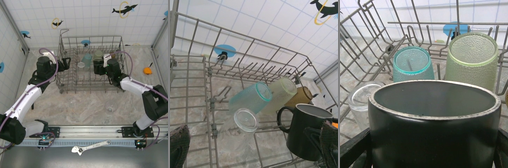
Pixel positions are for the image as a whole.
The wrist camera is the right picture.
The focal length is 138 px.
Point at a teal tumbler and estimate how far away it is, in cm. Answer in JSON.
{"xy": [412, 64], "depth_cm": 19.2}
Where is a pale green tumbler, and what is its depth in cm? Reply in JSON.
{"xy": [472, 59], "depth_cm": 15.4}
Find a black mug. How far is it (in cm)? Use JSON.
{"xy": [433, 122], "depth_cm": 5.2}
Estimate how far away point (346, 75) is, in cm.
44.9
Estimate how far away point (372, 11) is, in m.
0.51
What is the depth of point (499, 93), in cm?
29.0
